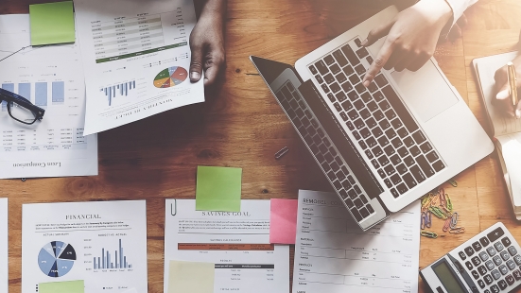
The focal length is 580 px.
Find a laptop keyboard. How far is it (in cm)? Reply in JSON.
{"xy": [377, 120], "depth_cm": 95.3}
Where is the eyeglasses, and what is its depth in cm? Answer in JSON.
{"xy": [10, 101], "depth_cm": 98.9}
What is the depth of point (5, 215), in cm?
98.0
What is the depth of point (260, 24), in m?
1.013
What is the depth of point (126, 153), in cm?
98.9
